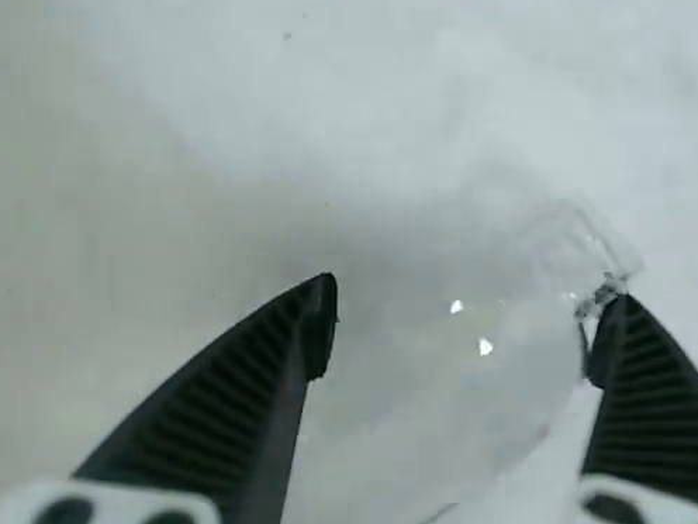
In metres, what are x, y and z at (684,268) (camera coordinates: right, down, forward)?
(0.073, 0.001, 0.135)

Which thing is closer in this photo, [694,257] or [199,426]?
[199,426]

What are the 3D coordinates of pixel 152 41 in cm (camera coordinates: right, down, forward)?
(-3.7, -4.2, 12.1)

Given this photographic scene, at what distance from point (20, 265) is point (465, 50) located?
108 millimetres

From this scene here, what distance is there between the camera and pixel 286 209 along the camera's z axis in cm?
13.5

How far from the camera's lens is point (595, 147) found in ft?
0.407

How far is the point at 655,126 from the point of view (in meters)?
0.121

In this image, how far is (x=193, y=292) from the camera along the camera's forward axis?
14.7 cm

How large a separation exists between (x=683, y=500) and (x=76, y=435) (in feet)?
0.477

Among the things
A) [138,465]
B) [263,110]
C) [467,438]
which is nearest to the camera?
[138,465]

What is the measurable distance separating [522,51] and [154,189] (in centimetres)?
8.0

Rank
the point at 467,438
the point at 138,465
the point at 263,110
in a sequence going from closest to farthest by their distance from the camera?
the point at 138,465, the point at 263,110, the point at 467,438

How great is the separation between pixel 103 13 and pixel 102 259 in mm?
53

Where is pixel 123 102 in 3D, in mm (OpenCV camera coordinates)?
(-45, -32, 128)

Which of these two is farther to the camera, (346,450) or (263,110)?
(346,450)

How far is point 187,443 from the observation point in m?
0.092

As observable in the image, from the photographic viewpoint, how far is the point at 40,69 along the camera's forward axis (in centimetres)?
12.6

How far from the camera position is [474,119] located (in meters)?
0.123

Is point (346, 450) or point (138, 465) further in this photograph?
point (346, 450)

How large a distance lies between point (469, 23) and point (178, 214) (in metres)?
0.072

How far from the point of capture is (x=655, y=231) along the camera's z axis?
0.132 meters

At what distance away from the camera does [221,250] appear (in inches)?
5.55
